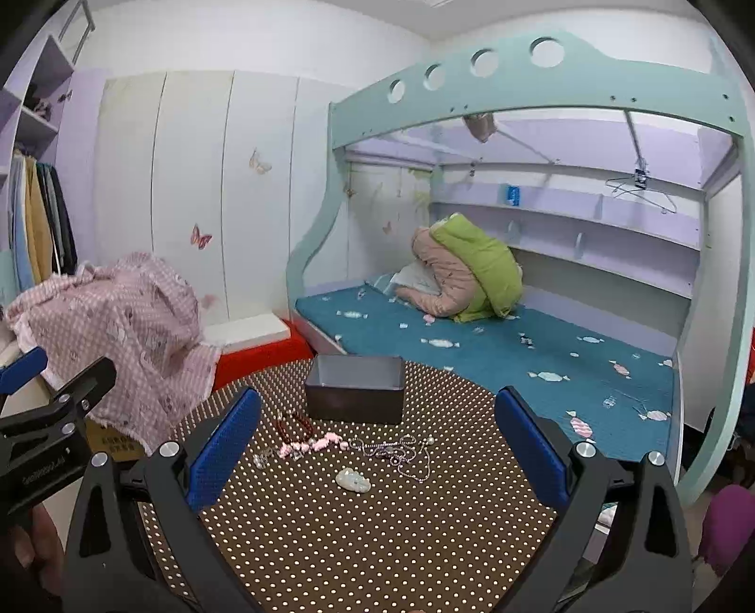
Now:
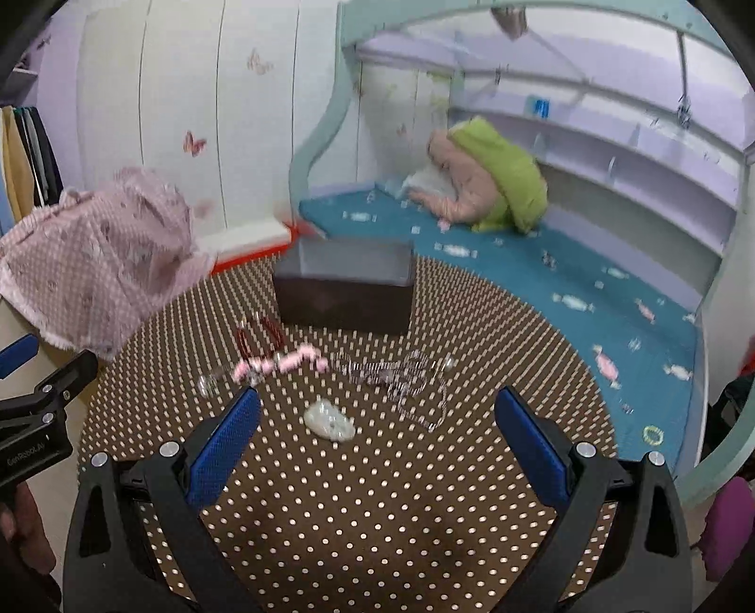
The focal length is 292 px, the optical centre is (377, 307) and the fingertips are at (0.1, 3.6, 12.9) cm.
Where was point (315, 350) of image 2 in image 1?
[338, 436]
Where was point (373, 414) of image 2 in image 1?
[382, 475]
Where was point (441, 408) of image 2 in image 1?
[427, 468]
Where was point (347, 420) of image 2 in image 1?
[365, 479]
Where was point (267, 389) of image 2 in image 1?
[306, 462]
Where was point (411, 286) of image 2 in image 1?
[402, 390]
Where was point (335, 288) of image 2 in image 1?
[346, 392]
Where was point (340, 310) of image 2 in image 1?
[353, 408]
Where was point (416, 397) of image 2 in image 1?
[410, 462]
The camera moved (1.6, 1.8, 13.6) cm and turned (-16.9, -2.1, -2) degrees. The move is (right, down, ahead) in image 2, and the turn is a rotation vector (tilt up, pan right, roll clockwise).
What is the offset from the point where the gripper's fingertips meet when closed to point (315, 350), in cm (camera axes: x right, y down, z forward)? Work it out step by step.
Same point in image 1: (338, 436)
Lens distortion: too large to triangulate
Estimated depth ≈ 28.0 cm
Right of the camera = (x - centre x) × depth / focal length = (315 - 377) × 28.0 / 292 = -5.9 cm
Down from the camera = (y - centre y) × depth / focal length = (350 - 307) × 28.0 / 292 = 4.1 cm
Offset = (right, down, depth) - fingertips = (-5.9, 4.1, 28.0) - (0.1, 3.6, 12.9) = (-6.0, 0.5, 15.1) cm
If I closed now, would that point be between the fingertips? no
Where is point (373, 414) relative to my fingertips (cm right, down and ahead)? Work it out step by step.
Same point in image 1: (382, 475)
Lens distortion: too large to triangulate
Estimated depth ≈ 23.3 cm
Right of the camera ≈ -0.3 cm
Down from the camera ≈ 9.0 cm
Offset = (right, down, depth) - fingertips = (-0.3, 9.0, 23.3) - (0.1, 3.6, 12.9) = (-0.4, 5.4, 10.4) cm
If I closed now, would that point be between the fingertips? no
